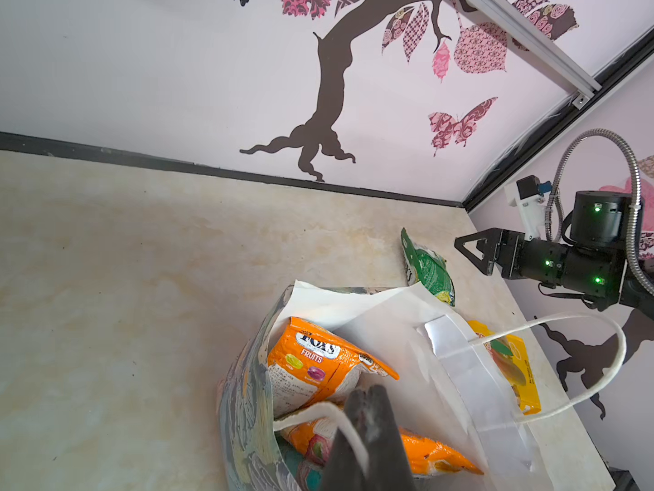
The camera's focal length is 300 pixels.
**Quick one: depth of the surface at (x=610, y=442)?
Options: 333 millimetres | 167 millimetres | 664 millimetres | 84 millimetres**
664 millimetres

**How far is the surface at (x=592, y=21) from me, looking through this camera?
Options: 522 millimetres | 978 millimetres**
522 millimetres

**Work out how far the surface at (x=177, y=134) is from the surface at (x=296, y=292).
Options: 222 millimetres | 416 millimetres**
416 millimetres

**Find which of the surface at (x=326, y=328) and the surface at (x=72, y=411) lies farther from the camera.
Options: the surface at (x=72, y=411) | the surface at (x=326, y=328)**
the surface at (x=72, y=411)

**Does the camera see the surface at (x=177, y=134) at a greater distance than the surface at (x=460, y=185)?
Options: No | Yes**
No

